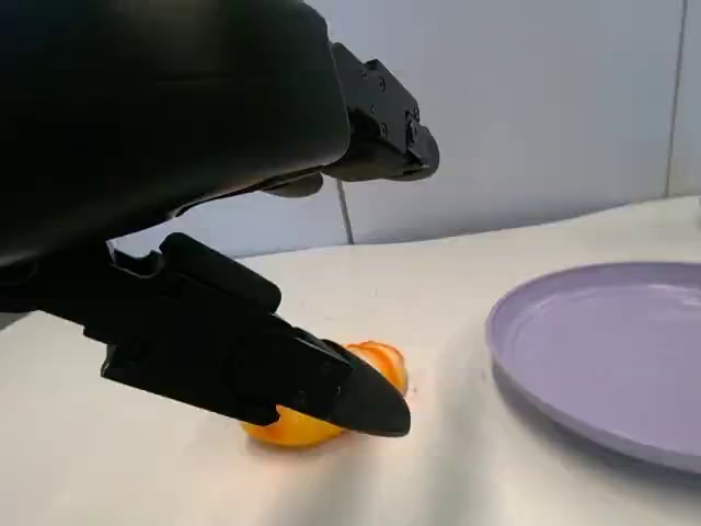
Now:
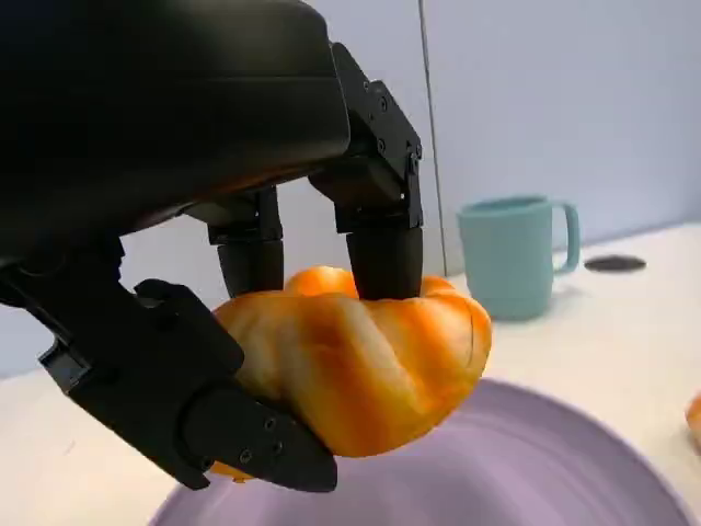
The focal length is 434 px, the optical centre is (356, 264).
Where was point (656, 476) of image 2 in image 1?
out of view
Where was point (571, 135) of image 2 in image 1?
out of view
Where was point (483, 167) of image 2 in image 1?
out of view
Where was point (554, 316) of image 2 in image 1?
out of view
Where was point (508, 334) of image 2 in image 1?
out of view
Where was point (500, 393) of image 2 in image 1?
out of view
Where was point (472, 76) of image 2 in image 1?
out of view
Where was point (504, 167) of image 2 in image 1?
out of view
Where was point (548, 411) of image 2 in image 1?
out of view
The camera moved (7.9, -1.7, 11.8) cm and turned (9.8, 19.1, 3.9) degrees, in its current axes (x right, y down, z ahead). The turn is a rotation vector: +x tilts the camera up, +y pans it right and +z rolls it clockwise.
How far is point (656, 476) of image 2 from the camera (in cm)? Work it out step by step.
In image 1: out of view, so can't triangulate
Estimated depth ~ 15.6 cm
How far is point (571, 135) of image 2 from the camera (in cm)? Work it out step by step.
In image 1: out of view, so can't triangulate
Estimated depth ~ 49.6 cm
